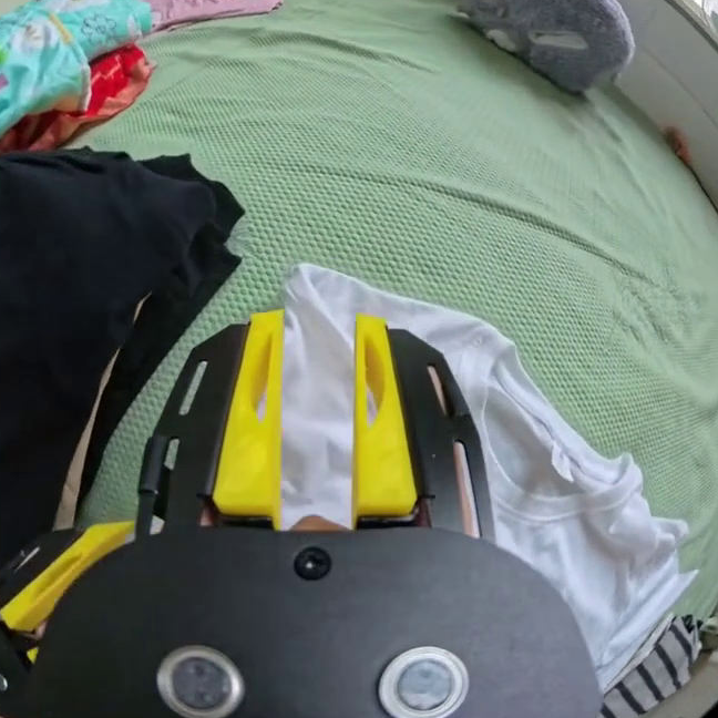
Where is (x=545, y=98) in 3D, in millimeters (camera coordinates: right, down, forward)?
(368, -464, 388)

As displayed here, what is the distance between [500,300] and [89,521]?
0.383 metres

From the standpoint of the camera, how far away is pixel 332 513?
0.194 metres

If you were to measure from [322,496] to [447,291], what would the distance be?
0.179 m

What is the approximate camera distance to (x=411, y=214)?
0.823 feet

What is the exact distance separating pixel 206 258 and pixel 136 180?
75mm

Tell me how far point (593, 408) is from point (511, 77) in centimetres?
57.4

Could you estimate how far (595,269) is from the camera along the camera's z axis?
28.7 centimetres

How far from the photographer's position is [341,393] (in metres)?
0.211

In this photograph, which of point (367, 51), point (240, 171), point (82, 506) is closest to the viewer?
point (82, 506)

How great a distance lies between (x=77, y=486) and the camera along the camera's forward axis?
14.0cm

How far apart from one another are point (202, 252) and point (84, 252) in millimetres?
88

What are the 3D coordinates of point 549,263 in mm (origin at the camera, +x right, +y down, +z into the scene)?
(193, -90, 271)

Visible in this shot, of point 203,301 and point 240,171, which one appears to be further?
point 240,171

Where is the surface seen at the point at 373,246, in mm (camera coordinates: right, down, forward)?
(13, -90, 238)

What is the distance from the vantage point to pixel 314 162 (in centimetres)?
24.9

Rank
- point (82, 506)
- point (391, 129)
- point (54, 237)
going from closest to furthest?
point (54, 237) < point (82, 506) < point (391, 129)

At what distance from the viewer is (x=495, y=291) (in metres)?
0.250

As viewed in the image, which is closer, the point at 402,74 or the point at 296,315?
the point at 296,315

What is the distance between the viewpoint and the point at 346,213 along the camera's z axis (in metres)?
0.241

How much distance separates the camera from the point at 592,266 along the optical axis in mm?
287

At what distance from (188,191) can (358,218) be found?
0.149 m

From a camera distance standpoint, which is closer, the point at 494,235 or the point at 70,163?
the point at 70,163
